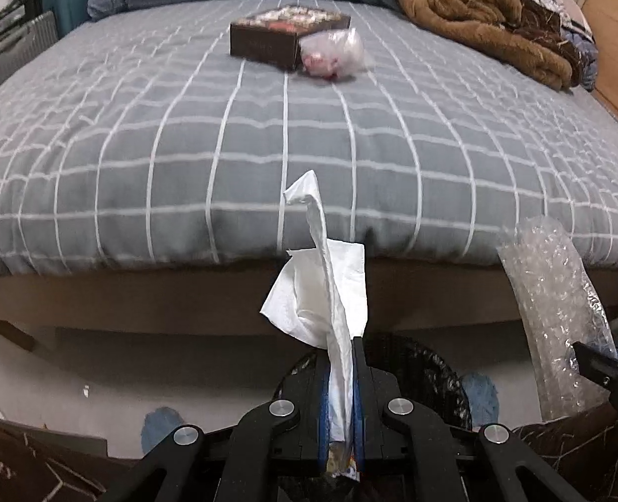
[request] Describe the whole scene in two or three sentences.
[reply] A bed with a grey cover and white grid lines fills most of the view, with a dark box, a clear plastic bag and a brown blanket on it. In front of it, a black gripper holds a white tissue above a bin lined with a black bag. A piece of bubble wrap is on the right, and a pair of blue slippers can be seen near the floor.
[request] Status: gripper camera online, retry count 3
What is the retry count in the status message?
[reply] The retry count is 3.
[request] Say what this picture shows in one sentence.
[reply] A black gripper holds a crumpled white tissue in front of a bed with a grey checked cover.
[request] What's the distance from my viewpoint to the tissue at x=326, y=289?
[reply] 5.1 inches.
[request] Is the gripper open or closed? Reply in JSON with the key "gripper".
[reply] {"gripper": "closed"}
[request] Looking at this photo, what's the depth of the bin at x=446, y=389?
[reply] 14.4 inches.
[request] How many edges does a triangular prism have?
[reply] Nine edges
